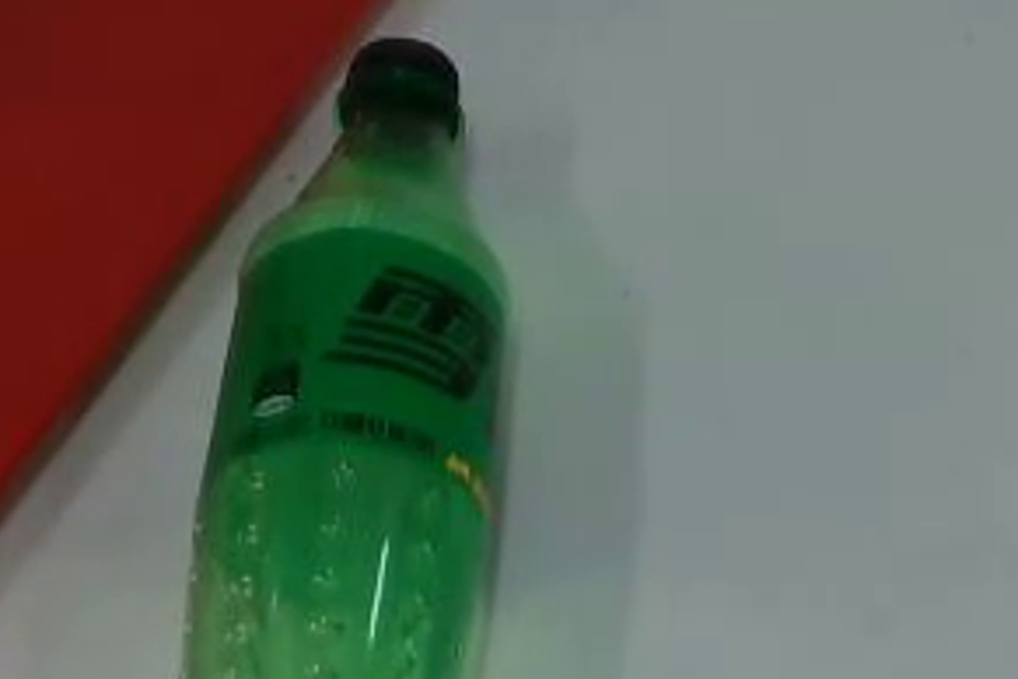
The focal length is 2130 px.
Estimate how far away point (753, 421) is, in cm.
50.6
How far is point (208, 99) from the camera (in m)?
0.58
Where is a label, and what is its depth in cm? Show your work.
Location: (369, 337)
Edges: (231, 339), (497, 383)
Size in pixels = √((497 − 231)² + (383 − 339)²) = 270 px
Actual size ≈ 5.8 cm
Distance = focal length × actual size / size in pixels = 2130 × 5.8 / 270 = 45.8 cm
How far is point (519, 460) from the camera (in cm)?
50.1
